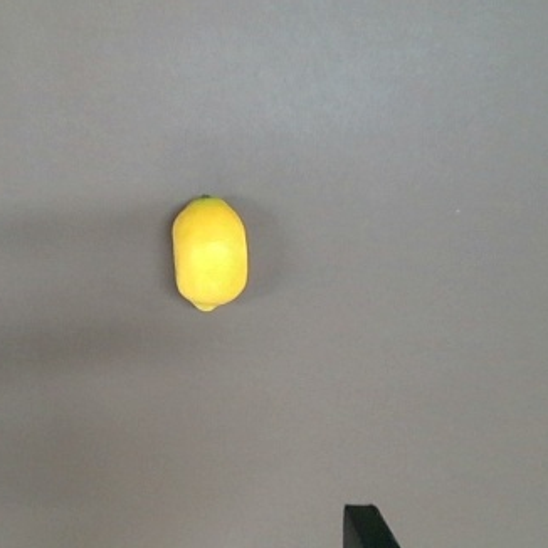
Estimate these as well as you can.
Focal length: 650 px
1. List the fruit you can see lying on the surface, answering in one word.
Lemon
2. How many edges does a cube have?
A cube has twelve edges.
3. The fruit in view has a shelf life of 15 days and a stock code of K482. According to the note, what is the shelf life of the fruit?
The shelf life of the fruit is 15 days.
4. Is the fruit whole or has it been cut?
The fruit is whole.
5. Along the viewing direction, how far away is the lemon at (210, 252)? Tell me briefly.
About 19.4 inches.
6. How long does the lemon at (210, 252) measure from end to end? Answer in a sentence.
It's about 3.5 inches long.
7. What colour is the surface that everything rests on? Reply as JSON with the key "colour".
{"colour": "grey"}
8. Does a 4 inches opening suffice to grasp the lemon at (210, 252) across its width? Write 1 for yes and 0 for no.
1
